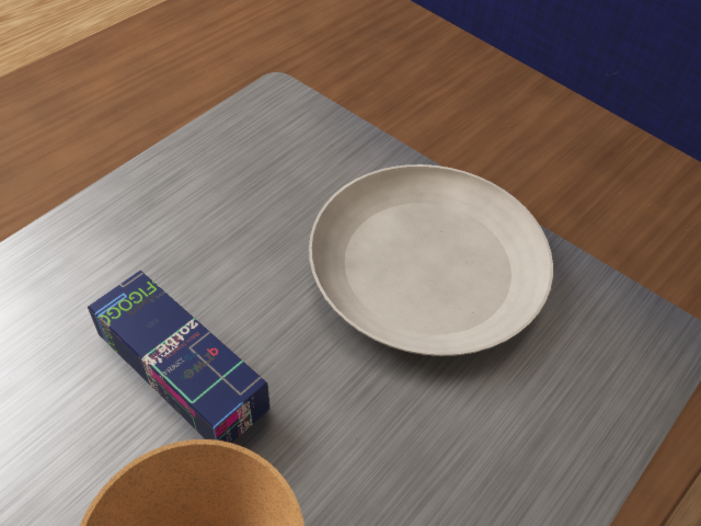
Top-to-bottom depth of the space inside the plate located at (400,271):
0.016m
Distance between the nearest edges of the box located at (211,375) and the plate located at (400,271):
0.071m
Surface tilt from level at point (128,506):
61 deg
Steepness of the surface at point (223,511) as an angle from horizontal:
60 deg
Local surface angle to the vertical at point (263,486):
29 deg
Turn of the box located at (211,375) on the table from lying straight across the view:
43 deg
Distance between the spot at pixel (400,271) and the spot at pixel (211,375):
0.160m
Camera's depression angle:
51 deg
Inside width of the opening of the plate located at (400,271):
0.166m
